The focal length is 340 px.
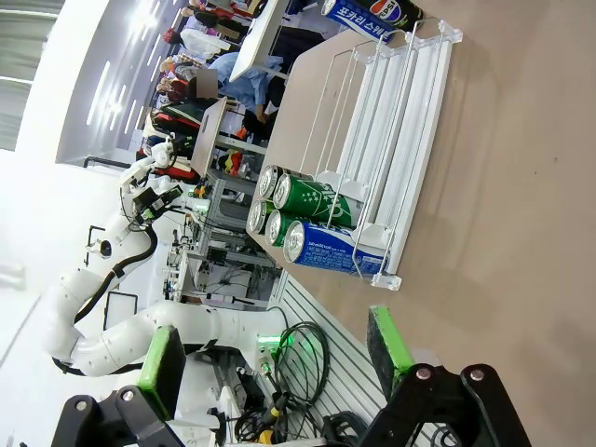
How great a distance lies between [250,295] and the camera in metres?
3.413

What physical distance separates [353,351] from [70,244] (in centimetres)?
442.8

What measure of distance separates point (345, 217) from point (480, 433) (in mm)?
439

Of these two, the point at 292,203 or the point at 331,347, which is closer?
the point at 292,203

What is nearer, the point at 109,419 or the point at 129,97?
the point at 109,419

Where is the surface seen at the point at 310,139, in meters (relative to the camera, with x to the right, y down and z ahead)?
(0.025, -0.215, 0.761)

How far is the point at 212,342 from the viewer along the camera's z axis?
2.911ft

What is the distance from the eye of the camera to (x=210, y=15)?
477.1 centimetres

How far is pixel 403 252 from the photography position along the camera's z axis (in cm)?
43.3

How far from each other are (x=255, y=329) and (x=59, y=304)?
1.872ft

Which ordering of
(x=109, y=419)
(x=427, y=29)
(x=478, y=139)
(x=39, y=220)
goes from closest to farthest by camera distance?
(x=109, y=419) → (x=478, y=139) → (x=427, y=29) → (x=39, y=220)

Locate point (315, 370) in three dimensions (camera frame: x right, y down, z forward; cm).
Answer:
(3.9, 34.6, 80.4)

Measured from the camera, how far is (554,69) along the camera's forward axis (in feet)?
0.839

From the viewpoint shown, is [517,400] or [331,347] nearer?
[517,400]

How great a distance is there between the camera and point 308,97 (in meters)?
0.832

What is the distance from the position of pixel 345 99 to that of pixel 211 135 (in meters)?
1.931

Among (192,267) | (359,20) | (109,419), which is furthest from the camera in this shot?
(192,267)

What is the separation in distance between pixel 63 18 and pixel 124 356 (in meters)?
4.649

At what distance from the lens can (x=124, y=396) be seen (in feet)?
0.305

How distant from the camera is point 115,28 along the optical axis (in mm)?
3860

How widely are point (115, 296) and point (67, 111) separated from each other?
12.055ft

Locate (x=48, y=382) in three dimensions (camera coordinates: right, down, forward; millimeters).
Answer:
(-2545, 1520, 2511)

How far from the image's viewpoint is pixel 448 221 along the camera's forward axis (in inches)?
14.72
